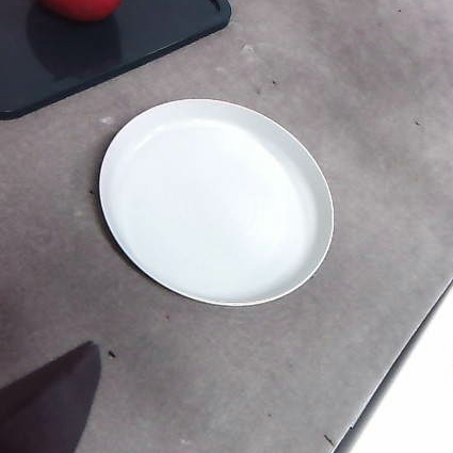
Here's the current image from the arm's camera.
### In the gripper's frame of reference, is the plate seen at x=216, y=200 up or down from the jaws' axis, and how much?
down by 0.040 m

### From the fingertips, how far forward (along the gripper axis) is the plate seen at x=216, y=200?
0.274 m

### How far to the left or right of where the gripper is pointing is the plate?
left by 0.053 m

